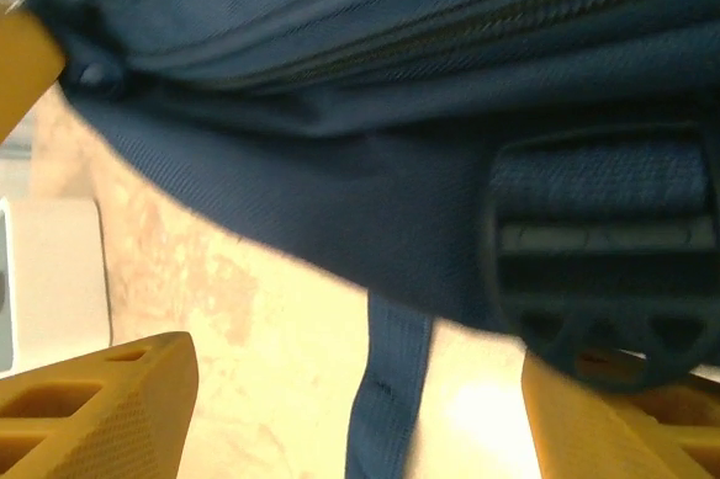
- Which border of the image, left or right, is nearer to the white box at (40, 282)?
= left
- If this image were split down the middle into two tiles, which tile would lack the white box at (40, 282), left or right?
= right
